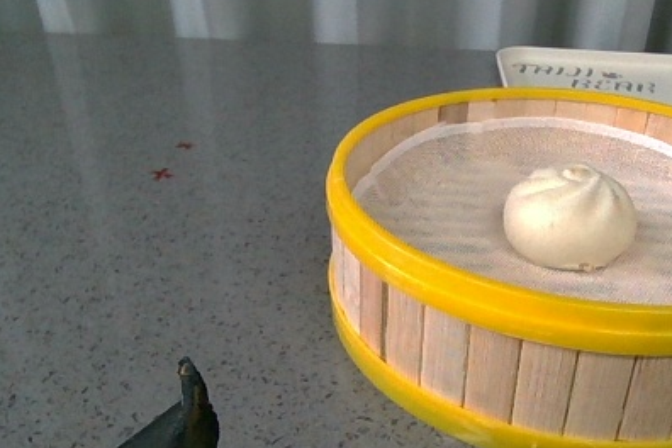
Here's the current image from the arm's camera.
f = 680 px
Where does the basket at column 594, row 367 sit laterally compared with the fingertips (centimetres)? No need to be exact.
Right 4 centimetres.
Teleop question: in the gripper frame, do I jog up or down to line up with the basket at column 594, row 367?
Down.
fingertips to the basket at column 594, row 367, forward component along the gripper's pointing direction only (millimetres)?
~90 millimetres.
